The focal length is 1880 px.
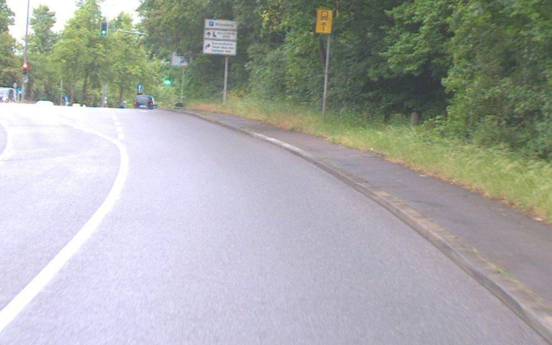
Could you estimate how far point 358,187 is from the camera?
1026 inches

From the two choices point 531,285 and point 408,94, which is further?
point 408,94

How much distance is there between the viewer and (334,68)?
5831cm

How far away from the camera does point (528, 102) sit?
103ft

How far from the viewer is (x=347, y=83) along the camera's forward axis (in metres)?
57.5

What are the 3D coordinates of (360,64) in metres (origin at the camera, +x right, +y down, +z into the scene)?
(2.34, -2.96, 51.92)

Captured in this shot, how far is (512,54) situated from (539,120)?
152cm

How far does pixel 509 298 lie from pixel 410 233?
19.2 ft

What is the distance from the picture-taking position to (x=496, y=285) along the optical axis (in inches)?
541

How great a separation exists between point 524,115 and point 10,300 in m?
20.4

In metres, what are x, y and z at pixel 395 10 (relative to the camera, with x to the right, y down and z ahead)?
(3.32, -4.46, 52.01)

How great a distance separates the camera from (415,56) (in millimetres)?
46085

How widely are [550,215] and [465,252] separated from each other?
3913 millimetres

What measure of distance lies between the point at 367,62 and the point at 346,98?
196 inches

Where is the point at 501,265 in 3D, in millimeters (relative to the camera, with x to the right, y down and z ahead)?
(1748, 717, 14578)

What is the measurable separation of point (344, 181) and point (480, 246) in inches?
447

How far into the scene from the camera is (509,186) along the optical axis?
22702 millimetres

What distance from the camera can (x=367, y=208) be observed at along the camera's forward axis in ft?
71.7

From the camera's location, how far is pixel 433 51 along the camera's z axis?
4471 cm
